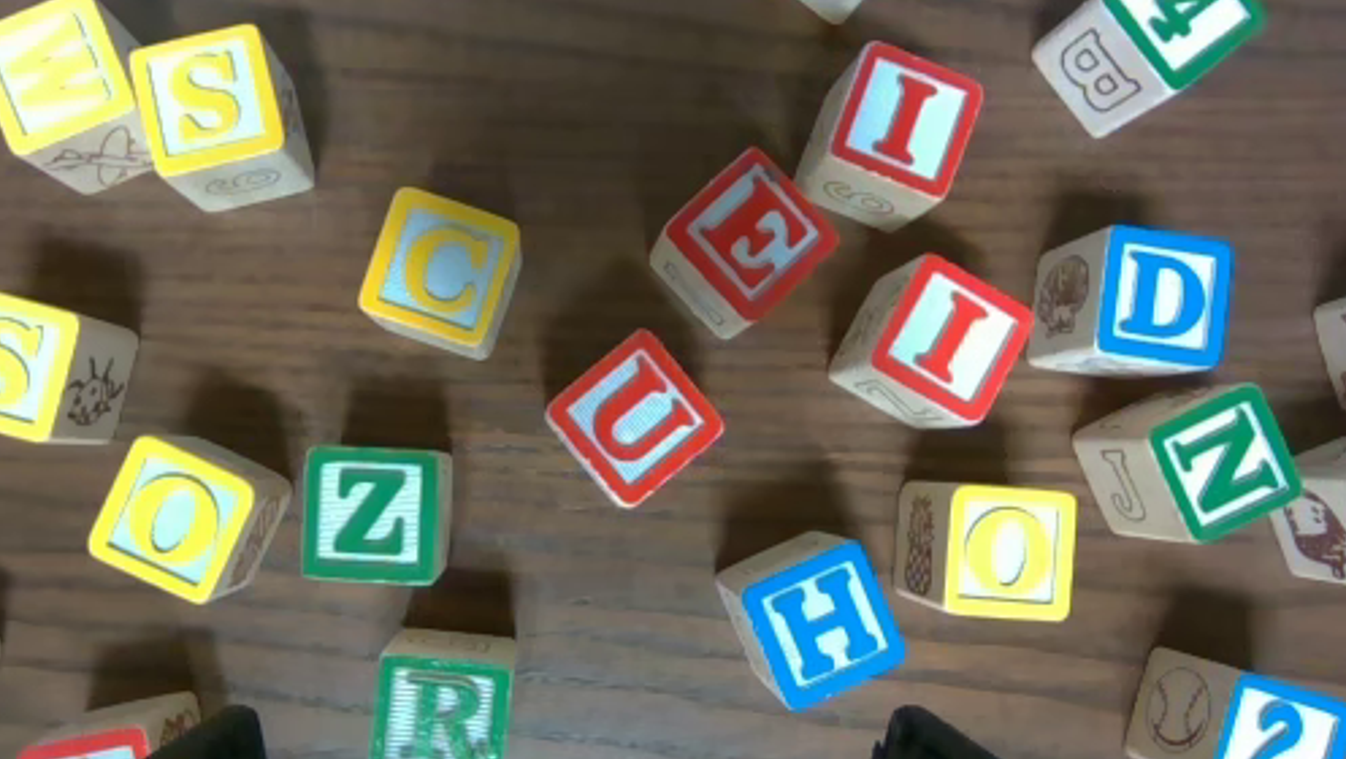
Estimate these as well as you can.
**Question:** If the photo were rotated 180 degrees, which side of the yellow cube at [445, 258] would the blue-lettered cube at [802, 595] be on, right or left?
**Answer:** Left

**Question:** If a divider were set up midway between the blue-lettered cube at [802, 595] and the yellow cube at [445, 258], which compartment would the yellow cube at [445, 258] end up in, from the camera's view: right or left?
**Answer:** Left

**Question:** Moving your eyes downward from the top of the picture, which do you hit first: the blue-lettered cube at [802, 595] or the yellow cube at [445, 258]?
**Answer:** The yellow cube

